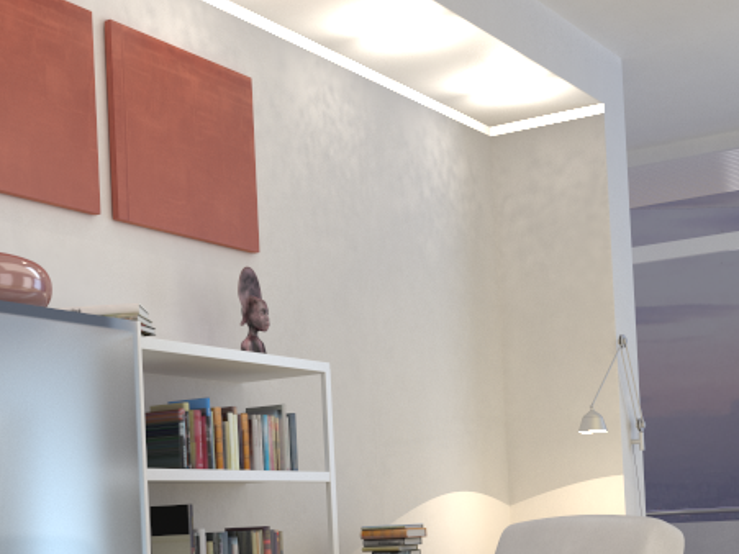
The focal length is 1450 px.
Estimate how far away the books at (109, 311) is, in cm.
529.9
